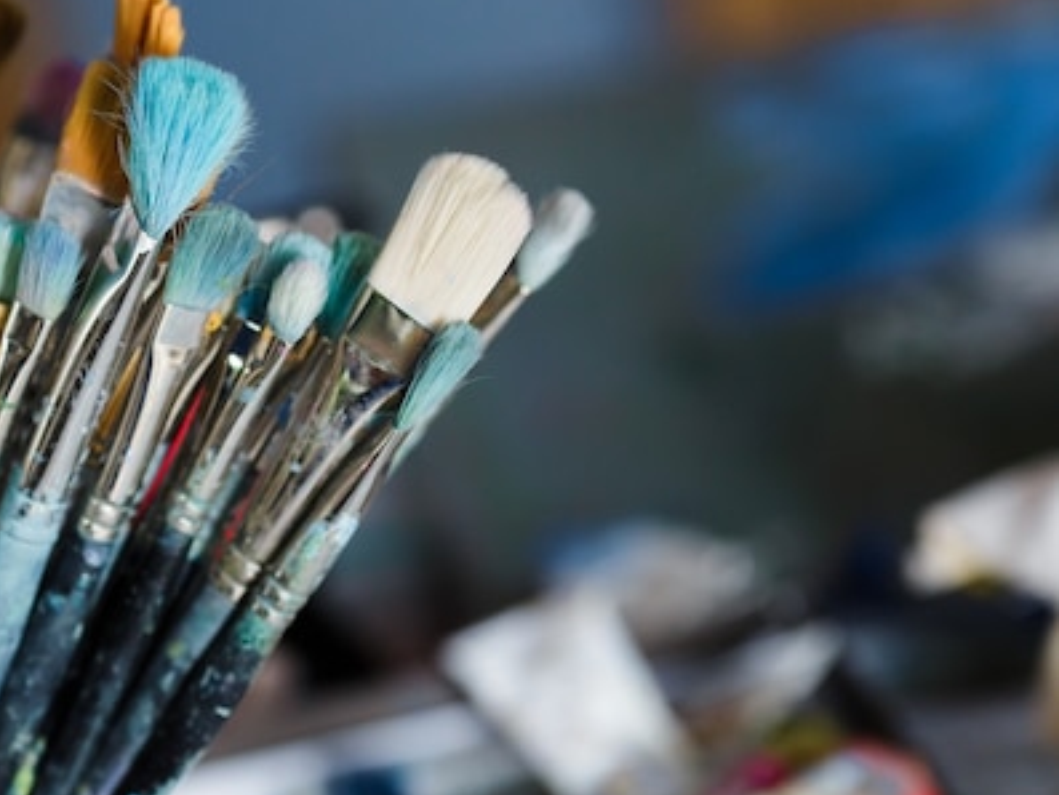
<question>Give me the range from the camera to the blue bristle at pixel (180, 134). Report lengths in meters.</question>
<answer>0.477</answer>
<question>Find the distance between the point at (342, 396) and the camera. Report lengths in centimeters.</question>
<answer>50.7</answer>
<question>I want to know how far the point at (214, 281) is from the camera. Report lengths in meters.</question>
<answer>0.487</answer>
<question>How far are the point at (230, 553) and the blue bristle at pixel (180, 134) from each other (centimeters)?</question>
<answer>8.2</answer>
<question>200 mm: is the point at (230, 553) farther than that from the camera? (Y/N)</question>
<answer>Y.</answer>
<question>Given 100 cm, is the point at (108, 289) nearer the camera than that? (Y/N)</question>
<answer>Y.</answer>
